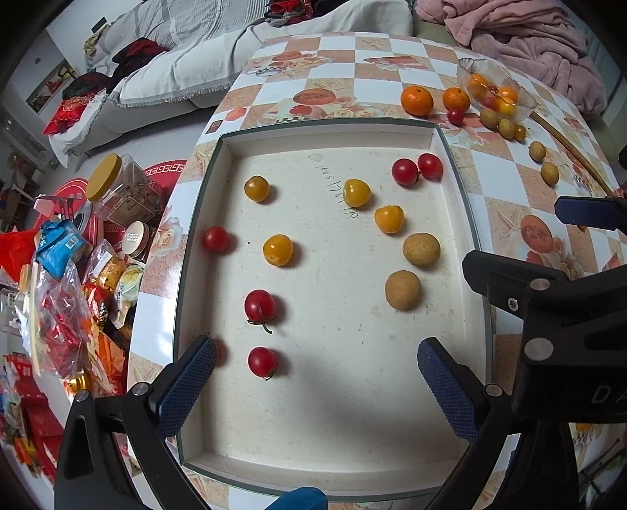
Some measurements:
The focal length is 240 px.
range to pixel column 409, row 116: 23 centimeters
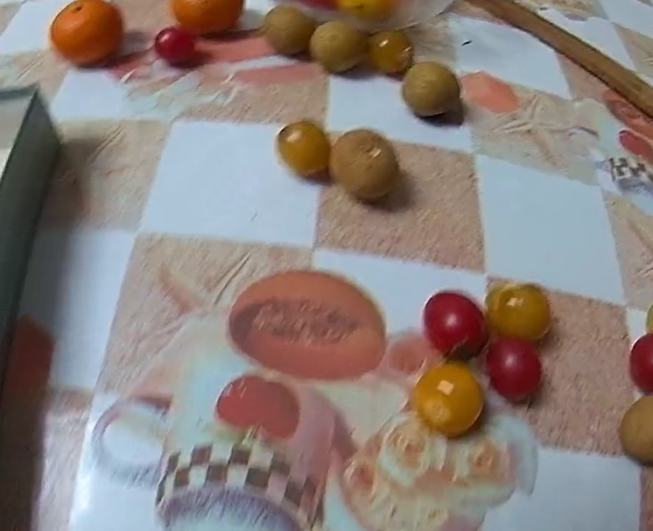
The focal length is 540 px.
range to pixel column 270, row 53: 26 centimeters
